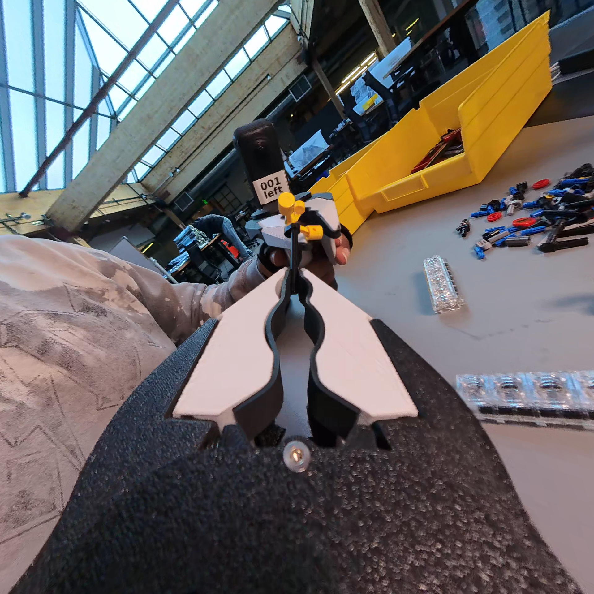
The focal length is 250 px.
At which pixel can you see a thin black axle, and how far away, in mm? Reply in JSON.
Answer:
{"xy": [293, 257], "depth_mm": 137}

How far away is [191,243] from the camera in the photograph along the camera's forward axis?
3605 millimetres

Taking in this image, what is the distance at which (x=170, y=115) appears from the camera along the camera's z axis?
4.371 metres

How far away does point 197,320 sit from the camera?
1.389 ft

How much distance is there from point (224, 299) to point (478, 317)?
13.09 inches

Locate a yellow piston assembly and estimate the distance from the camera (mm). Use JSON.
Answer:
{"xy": [294, 215], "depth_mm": 146}

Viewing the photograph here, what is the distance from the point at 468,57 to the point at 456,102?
2899 mm

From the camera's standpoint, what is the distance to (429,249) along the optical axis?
0.302 m

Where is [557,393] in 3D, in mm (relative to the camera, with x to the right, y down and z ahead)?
(123, 46, 117)

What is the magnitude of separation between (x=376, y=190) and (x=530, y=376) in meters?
0.400

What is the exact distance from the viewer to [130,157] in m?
4.573

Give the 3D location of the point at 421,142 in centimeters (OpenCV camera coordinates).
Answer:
(27.1, -33.7, 54.3)

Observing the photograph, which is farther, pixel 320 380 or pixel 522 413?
pixel 522 413

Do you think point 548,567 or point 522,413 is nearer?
point 548,567

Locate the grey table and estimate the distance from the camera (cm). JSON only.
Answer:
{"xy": [482, 337], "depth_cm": 18.0}

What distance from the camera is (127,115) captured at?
14.233 ft

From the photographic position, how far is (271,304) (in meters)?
0.104

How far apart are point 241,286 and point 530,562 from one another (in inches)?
14.19

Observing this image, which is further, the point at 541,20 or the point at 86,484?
the point at 541,20

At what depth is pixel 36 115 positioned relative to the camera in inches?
170.78
